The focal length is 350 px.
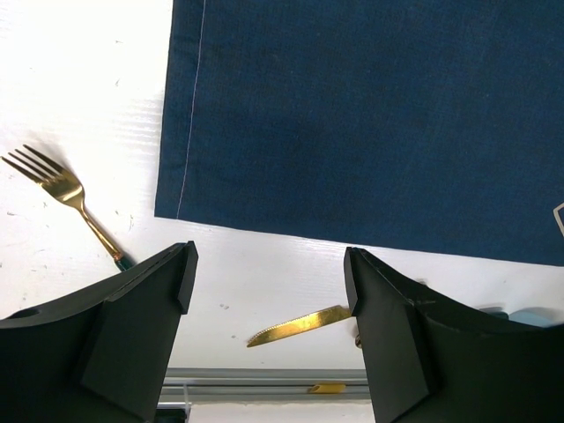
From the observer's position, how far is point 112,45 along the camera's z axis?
0.225 meters

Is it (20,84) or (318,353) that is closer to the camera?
(20,84)

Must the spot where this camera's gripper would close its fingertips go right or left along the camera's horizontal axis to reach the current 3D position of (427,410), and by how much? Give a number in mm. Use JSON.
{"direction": "right", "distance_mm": 38}

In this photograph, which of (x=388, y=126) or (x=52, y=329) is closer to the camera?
(x=52, y=329)

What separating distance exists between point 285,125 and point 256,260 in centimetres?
12.3

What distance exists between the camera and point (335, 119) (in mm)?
270

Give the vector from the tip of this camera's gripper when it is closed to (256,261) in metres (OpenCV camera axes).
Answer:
(-0.017, 0.026, 0.167)

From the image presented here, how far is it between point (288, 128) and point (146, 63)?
0.357 ft

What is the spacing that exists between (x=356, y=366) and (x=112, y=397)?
36.6 cm

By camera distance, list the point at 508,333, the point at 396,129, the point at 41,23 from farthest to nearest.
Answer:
the point at 396,129 > the point at 41,23 > the point at 508,333

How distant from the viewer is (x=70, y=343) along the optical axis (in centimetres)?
6.9

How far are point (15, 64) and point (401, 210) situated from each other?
0.311m

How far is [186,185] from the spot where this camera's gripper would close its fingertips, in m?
0.146

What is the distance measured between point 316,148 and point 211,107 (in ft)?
0.287

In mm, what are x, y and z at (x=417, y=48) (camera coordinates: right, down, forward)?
(102, -125, 258)

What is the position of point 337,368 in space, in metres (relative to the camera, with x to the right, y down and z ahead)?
(0.065, 0.179, 0.399)

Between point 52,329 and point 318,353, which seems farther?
point 318,353

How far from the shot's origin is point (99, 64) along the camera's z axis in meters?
0.229

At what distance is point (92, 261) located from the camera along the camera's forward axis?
289mm

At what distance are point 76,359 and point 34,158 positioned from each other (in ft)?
0.762

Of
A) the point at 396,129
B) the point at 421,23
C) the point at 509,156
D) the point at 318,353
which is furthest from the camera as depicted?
the point at 318,353

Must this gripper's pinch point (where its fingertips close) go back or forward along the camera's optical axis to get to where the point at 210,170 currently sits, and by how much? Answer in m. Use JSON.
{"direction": "forward", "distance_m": 0.120}

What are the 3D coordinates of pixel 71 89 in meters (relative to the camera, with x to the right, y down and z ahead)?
(-0.143, -0.085, 0.232)

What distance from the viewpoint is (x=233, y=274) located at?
318 mm

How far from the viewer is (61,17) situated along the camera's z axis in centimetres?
21.4

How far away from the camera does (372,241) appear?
32.6 centimetres

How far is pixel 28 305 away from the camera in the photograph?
0.296 meters
